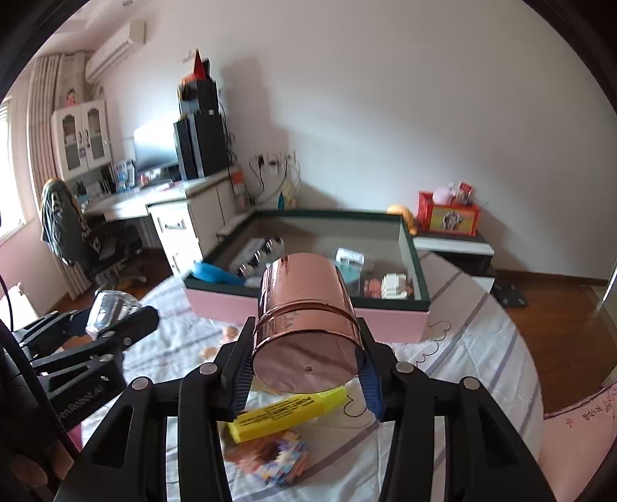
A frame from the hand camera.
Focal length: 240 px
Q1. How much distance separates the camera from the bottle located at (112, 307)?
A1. About 14.8cm from the camera.

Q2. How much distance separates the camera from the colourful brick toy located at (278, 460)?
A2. About 12.7cm from the camera.

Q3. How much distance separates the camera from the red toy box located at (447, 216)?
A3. About 105.9cm from the camera.

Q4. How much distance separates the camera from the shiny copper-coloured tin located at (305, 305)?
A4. About 9.2cm from the camera.

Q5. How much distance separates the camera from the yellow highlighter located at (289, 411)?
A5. About 15.5cm from the camera.

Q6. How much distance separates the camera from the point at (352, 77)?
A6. About 97.6cm from the camera.

